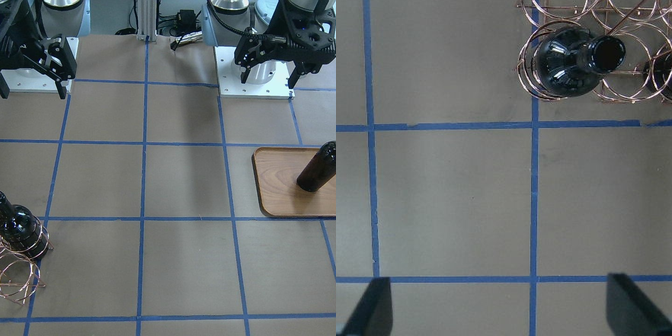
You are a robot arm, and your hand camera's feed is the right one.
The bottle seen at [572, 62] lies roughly twenty-four centimetres from the fingertips.
